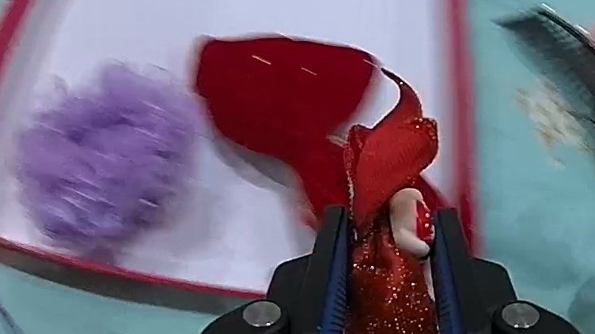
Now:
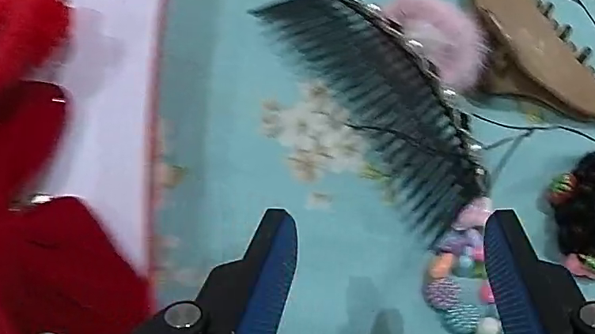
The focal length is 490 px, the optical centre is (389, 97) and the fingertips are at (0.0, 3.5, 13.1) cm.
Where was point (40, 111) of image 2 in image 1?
[353, 67]
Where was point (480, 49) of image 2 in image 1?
out of view
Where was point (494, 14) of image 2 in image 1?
out of view
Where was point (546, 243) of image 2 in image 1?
out of view
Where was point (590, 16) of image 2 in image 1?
out of view
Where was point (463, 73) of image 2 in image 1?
out of view
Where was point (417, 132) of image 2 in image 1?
out of view
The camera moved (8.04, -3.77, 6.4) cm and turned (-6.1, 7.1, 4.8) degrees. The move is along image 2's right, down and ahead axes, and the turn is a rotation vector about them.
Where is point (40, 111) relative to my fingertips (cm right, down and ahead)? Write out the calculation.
Same point in image 1: (353, 67)
Lens distortion: too large to triangulate
Estimated depth: about 14.5 cm
Right of the camera: about -12.6 cm
Down from the camera: about 0.5 cm
Offset = (right, down, depth) - fingertips = (-12.6, 0.5, 14.5) - (0.0, 3.5, 13.1) = (-12.6, -3.0, 1.4) cm
Is that point where the fingertips would close? no
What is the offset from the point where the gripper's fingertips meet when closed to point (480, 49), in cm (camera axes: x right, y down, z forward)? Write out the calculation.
Same point in image 1: out of view, so can't triangulate
Estimated depth: about 20.9 cm
Right of the camera = (x - centre x) * depth / focal length = (480 - 389) * 20.9 / 490 = 3.9 cm
Down from the camera = (y - centre y) * depth / focal length = (49 - 97) * 20.9 / 490 = -2.0 cm
Offset = (right, down, depth) - fingertips = (3.9, -2.0, 20.9) - (0.0, 3.5, 13.1) = (3.9, -5.5, 7.8) cm
Is that point where the fingertips would close? no
